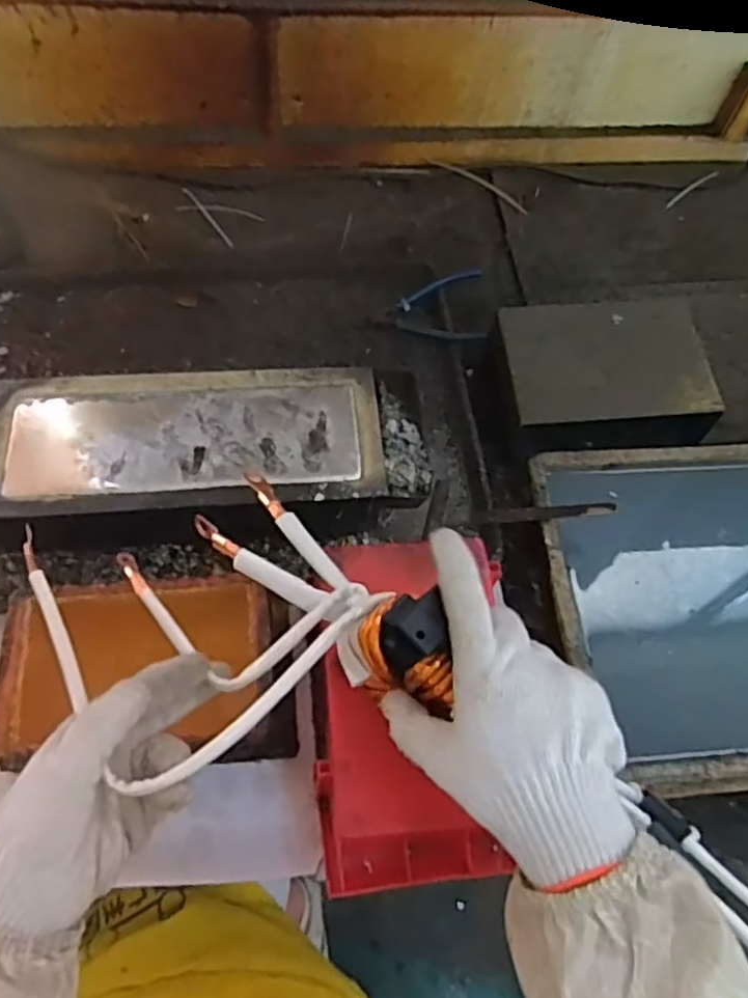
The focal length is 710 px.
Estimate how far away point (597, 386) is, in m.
0.709
